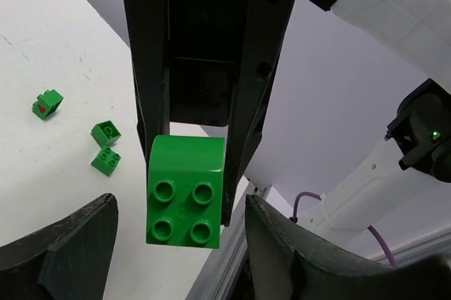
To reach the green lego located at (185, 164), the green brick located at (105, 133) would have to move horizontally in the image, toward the right.
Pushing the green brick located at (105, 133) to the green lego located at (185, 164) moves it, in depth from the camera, closer
